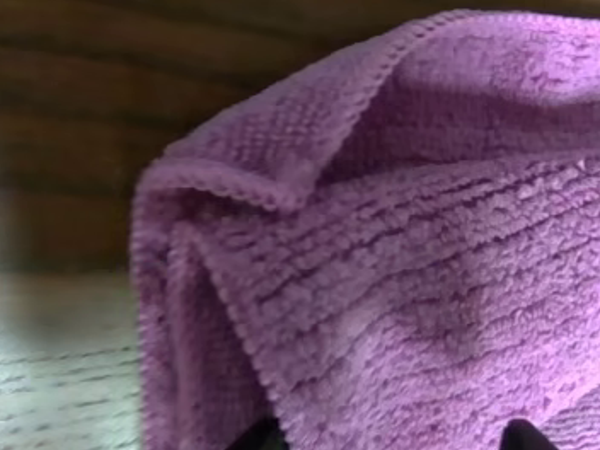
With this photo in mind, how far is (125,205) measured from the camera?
0.363ft

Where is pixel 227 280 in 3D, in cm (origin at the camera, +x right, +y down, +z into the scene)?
(-1.1, 0.9, 8.7)

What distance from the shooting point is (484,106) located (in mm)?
123

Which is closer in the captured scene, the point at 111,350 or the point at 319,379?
the point at 319,379

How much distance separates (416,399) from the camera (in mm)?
105

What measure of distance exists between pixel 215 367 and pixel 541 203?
71 millimetres

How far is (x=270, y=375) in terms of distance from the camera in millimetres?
86

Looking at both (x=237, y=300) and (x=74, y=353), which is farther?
(x=74, y=353)

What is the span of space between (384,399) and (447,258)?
1.14 inches

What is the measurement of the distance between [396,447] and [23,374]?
7.3 centimetres

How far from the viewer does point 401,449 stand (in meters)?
0.107

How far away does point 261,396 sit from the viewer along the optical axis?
98 mm

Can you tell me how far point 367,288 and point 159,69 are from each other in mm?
55

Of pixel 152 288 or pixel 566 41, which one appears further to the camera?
pixel 566 41

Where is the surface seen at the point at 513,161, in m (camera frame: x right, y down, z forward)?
(0.045, -0.013, 0.111)

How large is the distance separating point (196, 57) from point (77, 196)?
1.31 inches

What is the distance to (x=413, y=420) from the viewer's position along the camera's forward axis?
0.106m

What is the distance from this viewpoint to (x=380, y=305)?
0.317 feet

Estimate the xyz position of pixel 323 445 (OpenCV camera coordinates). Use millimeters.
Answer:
(4, 36, 90)

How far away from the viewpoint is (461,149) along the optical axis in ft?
0.398

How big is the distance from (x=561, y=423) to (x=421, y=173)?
86 millimetres
